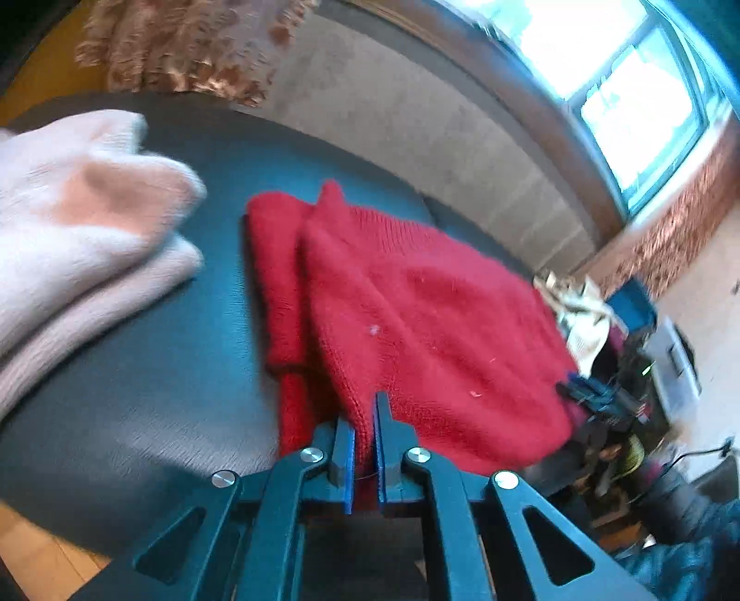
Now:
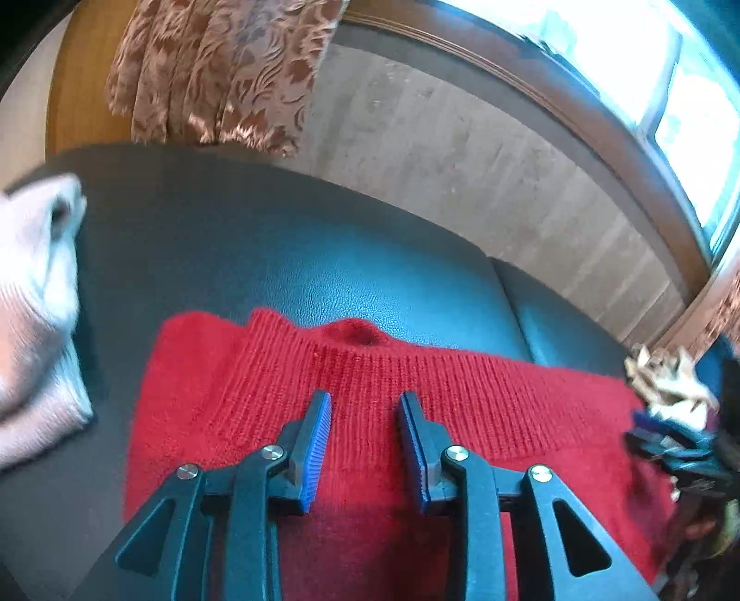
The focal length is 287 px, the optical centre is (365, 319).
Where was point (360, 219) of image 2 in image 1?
[327, 159]
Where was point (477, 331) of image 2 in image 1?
hidden
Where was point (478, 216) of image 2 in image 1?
[409, 160]
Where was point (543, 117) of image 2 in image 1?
[475, 85]
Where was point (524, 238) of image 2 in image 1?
[447, 179]
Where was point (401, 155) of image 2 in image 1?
[347, 108]
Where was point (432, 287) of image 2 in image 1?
[386, 207]
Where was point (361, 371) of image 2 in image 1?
[371, 241]
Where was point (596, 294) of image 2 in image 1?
[511, 229]
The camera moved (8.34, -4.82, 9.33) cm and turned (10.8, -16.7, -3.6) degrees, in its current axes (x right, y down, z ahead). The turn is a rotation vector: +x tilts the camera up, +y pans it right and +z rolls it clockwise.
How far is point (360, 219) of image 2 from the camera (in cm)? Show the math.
Same point in image 1: (327, 159)
Lens distortion: too large to triangulate
Estimated depth ≈ 34.9 cm
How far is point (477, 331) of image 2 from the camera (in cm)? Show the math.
Same point in image 1: hidden, so can't triangulate
Estimated depth ≈ 27.9 cm
